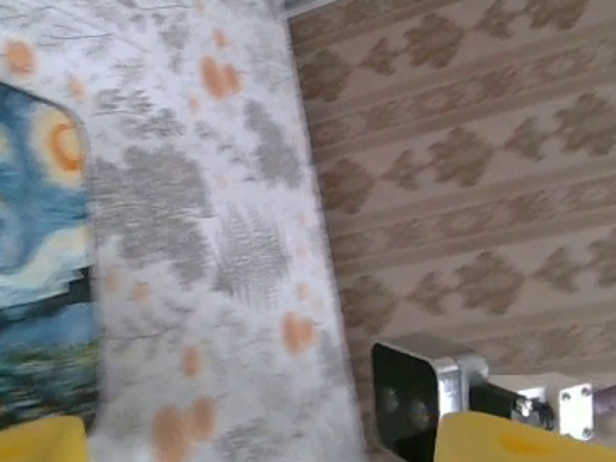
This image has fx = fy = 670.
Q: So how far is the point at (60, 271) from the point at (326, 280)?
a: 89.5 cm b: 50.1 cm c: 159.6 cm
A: b: 50.1 cm
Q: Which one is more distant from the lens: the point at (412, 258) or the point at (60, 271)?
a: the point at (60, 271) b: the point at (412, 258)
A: b: the point at (412, 258)
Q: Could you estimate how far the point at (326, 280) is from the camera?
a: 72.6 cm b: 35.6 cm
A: a: 72.6 cm
